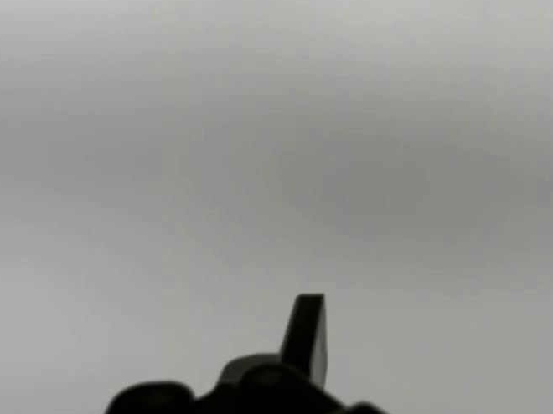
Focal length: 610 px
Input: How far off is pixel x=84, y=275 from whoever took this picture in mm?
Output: 584 mm.
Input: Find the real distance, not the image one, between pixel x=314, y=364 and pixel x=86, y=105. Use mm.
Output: 465 mm.
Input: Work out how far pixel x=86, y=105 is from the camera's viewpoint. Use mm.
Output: 550 mm.
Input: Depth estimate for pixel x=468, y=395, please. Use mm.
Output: 530 mm.
